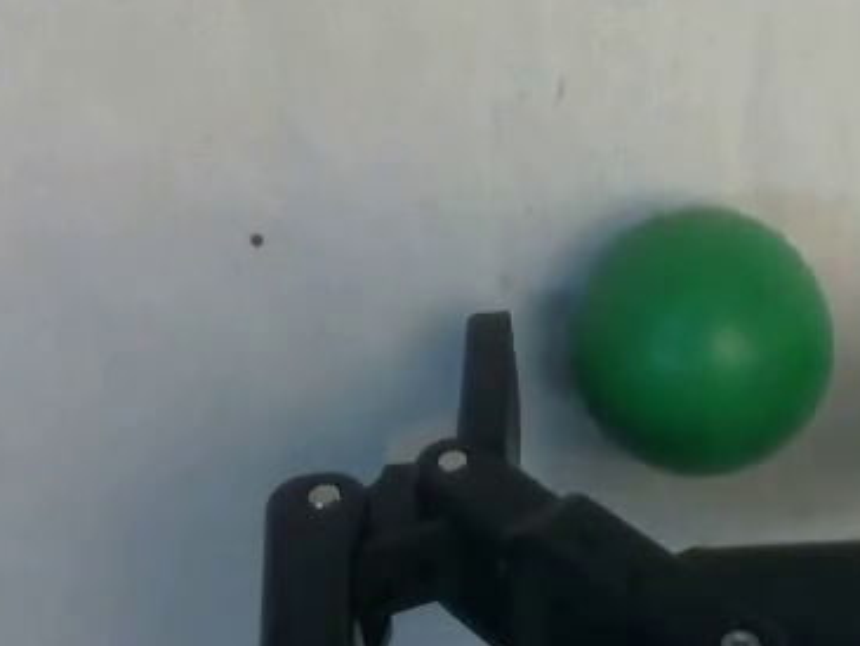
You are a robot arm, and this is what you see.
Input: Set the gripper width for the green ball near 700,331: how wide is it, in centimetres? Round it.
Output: 4
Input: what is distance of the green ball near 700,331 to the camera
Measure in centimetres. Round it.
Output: 22
